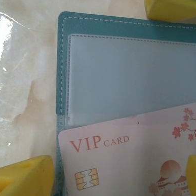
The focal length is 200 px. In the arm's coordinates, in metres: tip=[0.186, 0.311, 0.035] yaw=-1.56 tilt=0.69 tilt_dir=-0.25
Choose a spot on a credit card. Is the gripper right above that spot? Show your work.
Credit card: at (134, 154)
Spot straight below the gripper: (115, 161)
Gap right in the picture ≈ 0.011 m
Gap up in the picture ≈ 0.003 m
Picture right, in the arm's axes = (cos(yaw), sin(yaw)) = (cos(-1.56), sin(-1.56)) = (0.011, -1.000)
Picture up, in the arm's axes = (-sin(yaw), cos(yaw)) = (1.000, 0.011)
Move = gap right × picture right + gap up × picture up = 0.011 × (0.011, -1.000) + 0.003 × (1.000, 0.011) = (0.003, -0.011) m
New position = tip + move = (0.186, 0.311) + (0.003, -0.011) = (0.189, 0.300) m
Length of the move = √(0.003² + (-0.011)²) = 0.011 m
Lined up (within 0.02 m)? 0.011 < 0.02, so yes
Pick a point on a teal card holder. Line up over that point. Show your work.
Teal card holder: at (139, 63)
Spot straight below the gripper: (115, 161)
Gap right in the picture ≈ 0.018 m
Gap up in the picture ≈ 0.059 m
Picture right, in the arm's axes = (cos(yaw), sin(yaw)) = (cos(-1.56), sin(-1.56)) = (0.011, -1.000)
Picture up, in the arm's axes = (-sin(yaw), cos(yaw)) = (1.000, 0.011)
Move = gap right × picture right + gap up × picture up = 0.018 × (0.011, -1.000) + 0.059 × (1.000, 0.011) = (0.059, -0.017) m
New position = tip + move = (0.186, 0.311) + (0.059, -0.017) = (0.245, 0.294) m
Length of the move = √(0.059² + (-0.017)²) = 0.061 m
Lined up already (within 0.02 m)? 0.061 ≥ 0.02, so no
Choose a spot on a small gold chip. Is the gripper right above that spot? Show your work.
Small gold chip: at (87, 180)
Spot straight below the gripper: (115, 161)
Gap right in the picture ≈ -0.014 m
Gap up in the picture ≈ -0.009 m
Picture right, in the arm's axes = (cos(yaw), sin(yaw)) = (cos(-1.56), sin(-1.56)) = (0.011, -1.000)
Picture up, in the arm's axes = (-sin(yaw), cos(yaw)) = (1.000, 0.011)
Move = gap right × picture right + gap up × picture up = -0.014 × (0.011, -1.000) + (-0.009) × (1.000, 0.011) = (-0.009, 0.014) m
New position = tip + move = (0.186, 0.311) + (-0.009, 0.014) = (0.177, 0.325) m
Length of the move = √((-0.009)² + 0.014²) = 0.017 m
Lined up (within 0.02 m)? 0.017 < 0.02, so yes
